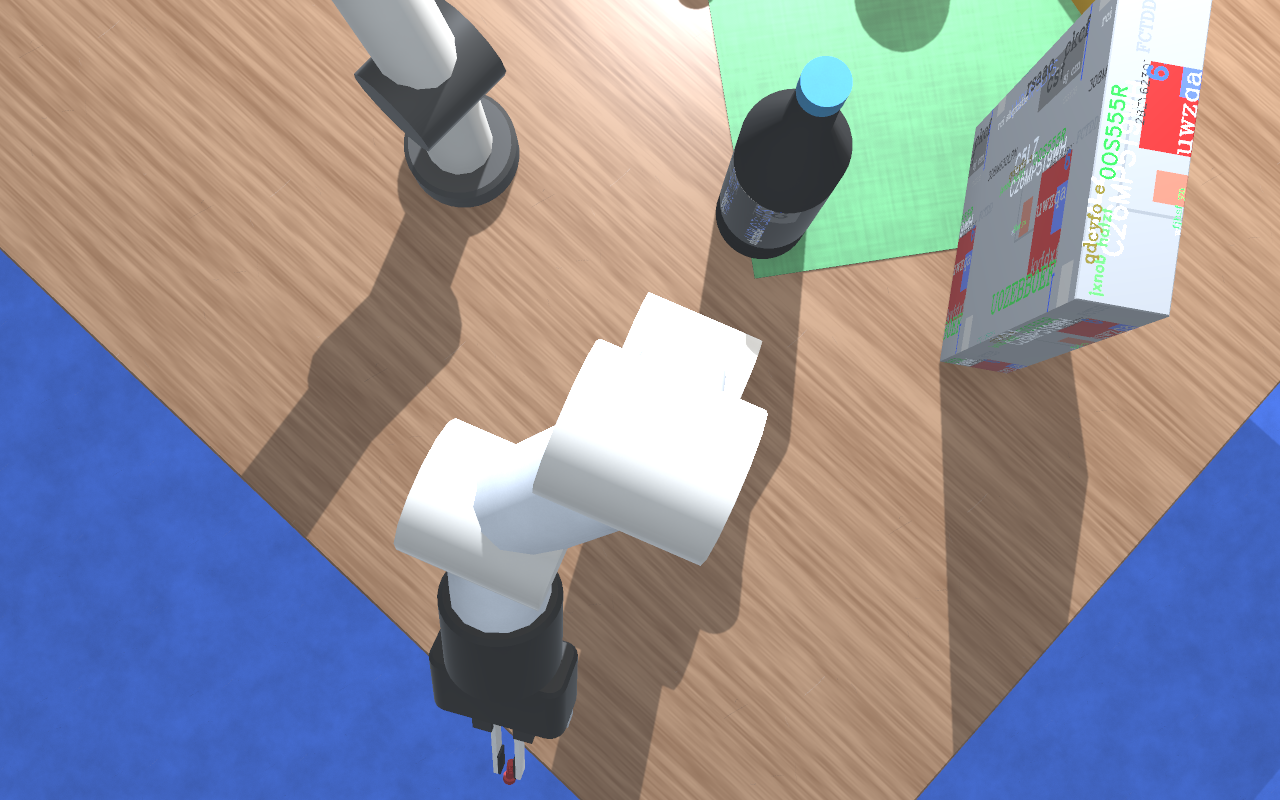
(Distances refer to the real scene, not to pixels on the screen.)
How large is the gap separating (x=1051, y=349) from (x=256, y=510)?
1288 millimetres

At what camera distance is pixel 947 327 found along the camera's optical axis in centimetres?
95.6

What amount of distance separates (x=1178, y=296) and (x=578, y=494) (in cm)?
66.7

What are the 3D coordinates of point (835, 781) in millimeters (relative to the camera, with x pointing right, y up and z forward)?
(154, -301, 931)

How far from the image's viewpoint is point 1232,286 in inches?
38.39

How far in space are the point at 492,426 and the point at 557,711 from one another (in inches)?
11.32

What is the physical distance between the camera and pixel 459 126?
2.730ft

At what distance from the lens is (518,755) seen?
0.813 meters

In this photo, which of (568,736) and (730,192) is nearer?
(730,192)

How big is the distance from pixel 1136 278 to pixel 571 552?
1.548 feet

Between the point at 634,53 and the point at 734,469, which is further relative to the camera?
the point at 634,53

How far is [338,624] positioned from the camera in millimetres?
1753

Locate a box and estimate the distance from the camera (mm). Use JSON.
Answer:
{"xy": [1080, 189], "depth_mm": 702}

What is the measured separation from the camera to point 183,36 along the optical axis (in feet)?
3.205

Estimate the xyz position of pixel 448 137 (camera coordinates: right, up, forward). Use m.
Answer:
(-0.137, 0.188, 0.845)

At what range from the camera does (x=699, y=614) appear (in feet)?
3.088

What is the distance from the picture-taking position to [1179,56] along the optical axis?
693mm

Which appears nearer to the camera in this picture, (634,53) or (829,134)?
(829,134)
